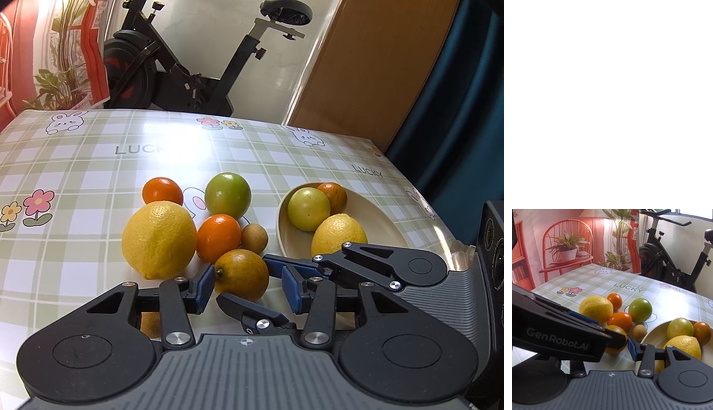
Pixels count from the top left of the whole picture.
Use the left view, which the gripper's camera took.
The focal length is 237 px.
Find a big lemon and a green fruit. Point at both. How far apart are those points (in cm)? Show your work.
Big lemon: at (159, 239), depth ≈ 14.5 cm
Green fruit: at (227, 195), depth ≈ 21.3 cm
Offset across the image ≈ 5.1 cm
Depth offset = 21.3 - 14.5 = 6.8 cm
Straight-line distance = √(offset across the image² + depth offset²) = √(5.1² + 6.8²) = 8.5 cm
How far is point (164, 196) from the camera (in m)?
0.204
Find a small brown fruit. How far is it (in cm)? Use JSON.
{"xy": [254, 239], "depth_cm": 20.8}
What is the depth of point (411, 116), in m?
0.523
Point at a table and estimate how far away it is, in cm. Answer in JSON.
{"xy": [95, 164], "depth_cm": 23.9}
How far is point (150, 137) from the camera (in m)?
0.306
